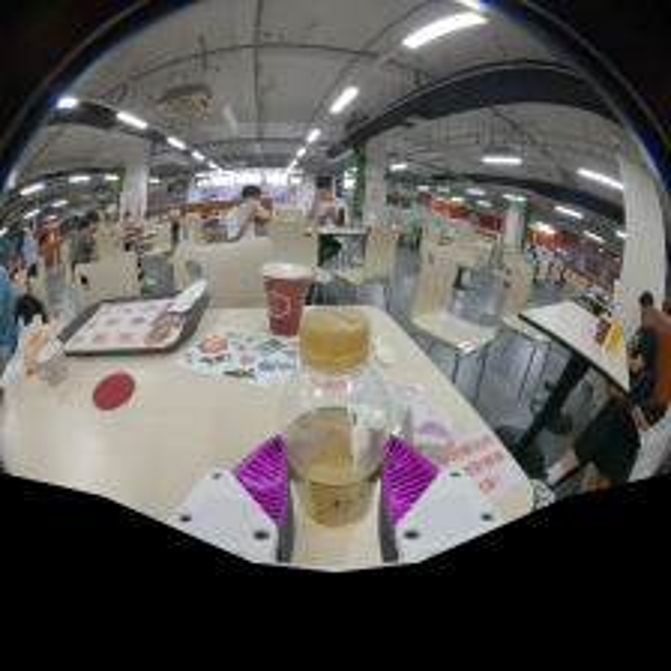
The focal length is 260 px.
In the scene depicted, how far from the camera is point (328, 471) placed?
0.325 ft

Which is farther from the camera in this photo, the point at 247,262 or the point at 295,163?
the point at 295,163

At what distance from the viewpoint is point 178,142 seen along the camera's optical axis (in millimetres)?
3879

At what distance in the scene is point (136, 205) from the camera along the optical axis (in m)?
4.457

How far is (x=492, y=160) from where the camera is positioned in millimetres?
3805

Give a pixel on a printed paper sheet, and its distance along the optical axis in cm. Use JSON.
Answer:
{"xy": [241, 357], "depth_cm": 41.6}

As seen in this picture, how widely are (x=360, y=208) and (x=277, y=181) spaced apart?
2648 millimetres

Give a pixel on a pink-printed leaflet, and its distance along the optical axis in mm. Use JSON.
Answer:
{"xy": [474, 459], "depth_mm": 266}

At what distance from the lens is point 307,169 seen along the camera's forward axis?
6.561 m

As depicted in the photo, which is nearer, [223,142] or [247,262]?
[247,262]

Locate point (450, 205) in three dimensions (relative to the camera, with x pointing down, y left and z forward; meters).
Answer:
(-4.014, -3.538, 6.876)

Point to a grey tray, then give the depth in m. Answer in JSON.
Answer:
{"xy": [136, 316], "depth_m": 0.488}

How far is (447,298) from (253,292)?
47.02 inches

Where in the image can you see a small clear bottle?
[336, 420]

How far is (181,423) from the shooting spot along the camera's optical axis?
273 mm

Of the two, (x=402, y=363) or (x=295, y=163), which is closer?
(x=402, y=363)

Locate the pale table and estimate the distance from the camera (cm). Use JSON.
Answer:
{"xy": [136, 435], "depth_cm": 23.4}

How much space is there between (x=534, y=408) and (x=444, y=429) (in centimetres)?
174.3

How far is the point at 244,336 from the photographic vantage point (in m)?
0.478

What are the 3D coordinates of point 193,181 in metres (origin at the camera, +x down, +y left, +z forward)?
(-4.445, 4.185, 5.748)

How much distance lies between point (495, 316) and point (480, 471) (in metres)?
3.653

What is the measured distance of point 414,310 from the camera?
1.380 m

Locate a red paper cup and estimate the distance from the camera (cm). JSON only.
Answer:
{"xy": [289, 298], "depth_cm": 45.3}
